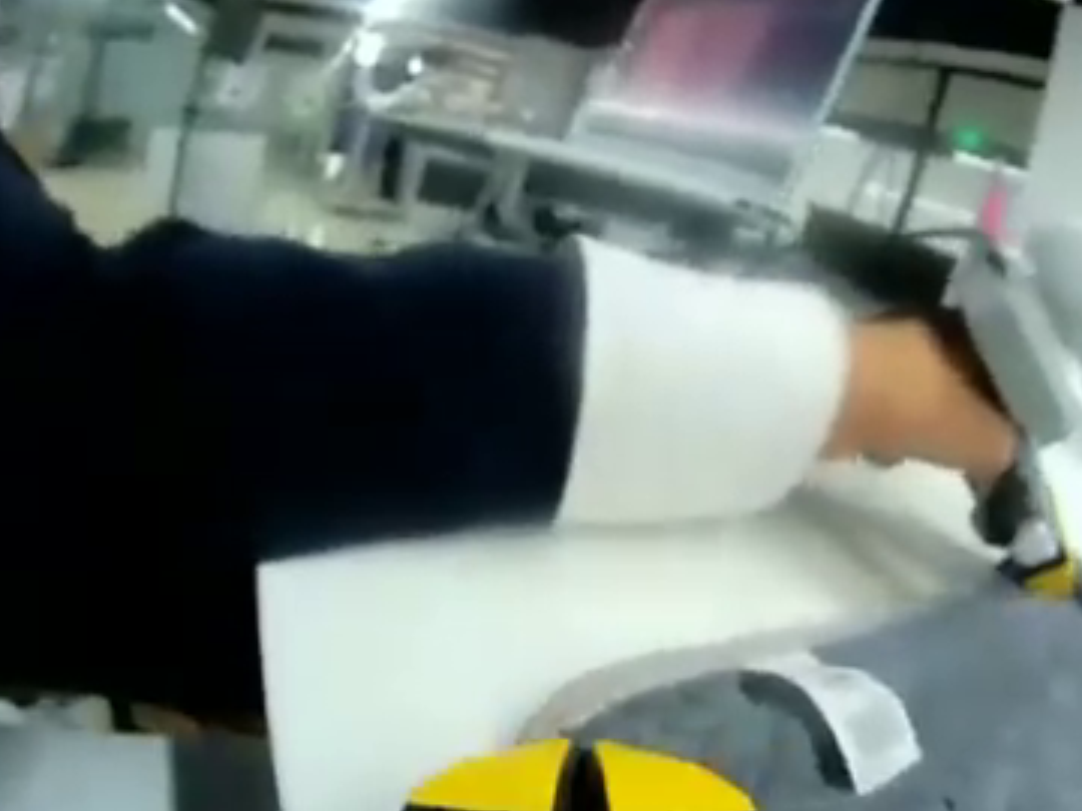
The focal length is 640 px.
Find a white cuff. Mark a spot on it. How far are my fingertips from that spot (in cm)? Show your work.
Where the fingertips would meet: at (615, 715), depth ≈ 12.8 cm
White cuff: at (710, 373), depth ≈ 18.4 cm
Ahead = object depth - fingertip depth = 18.4 - 12.8 = 5.6 cm
Right of the fingertips ≈ 3.3 cm
Down from the fingertips ≈ -7.9 cm
Distance = √(ahead² + right² + down²) = √(5.6² + 3.3² + (-7.9)²) = 10.2 cm
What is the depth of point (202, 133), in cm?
261.2
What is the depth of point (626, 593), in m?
0.188
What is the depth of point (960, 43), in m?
2.576
